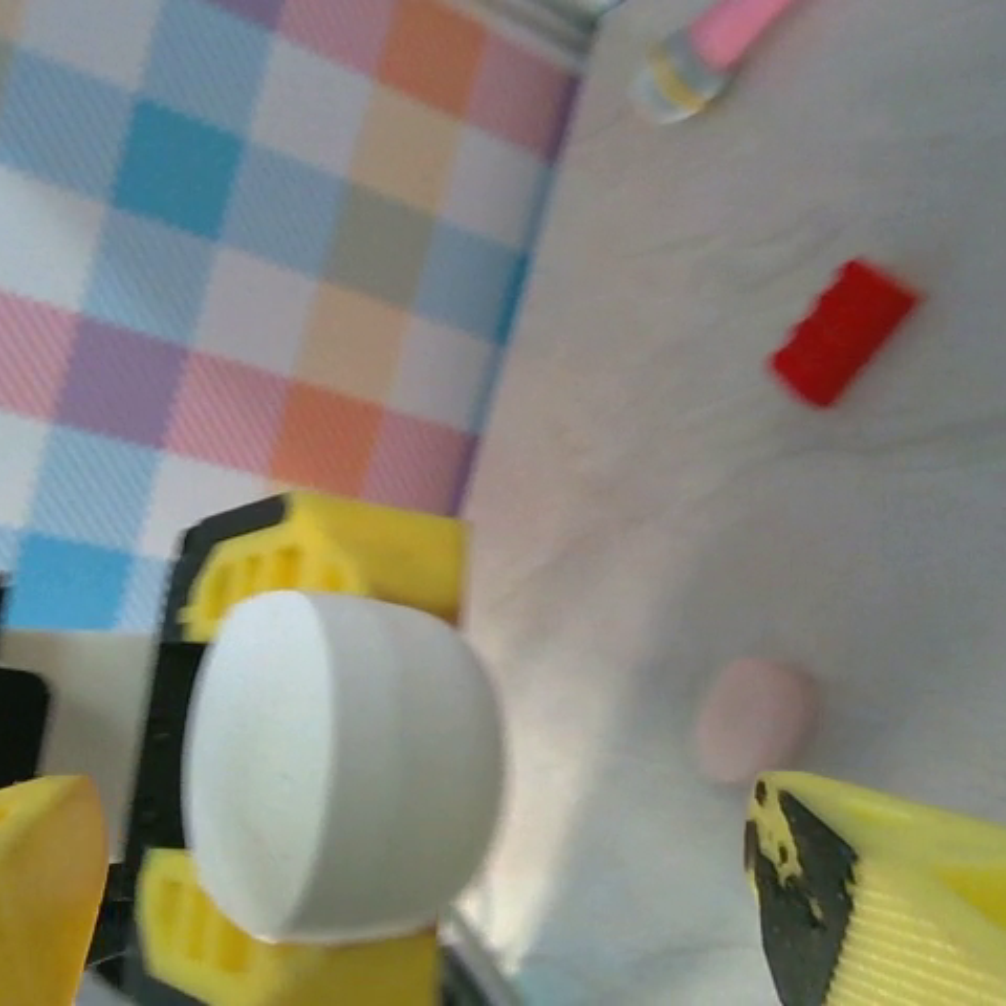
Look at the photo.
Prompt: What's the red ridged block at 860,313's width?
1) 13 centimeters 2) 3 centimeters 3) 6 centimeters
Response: 2)

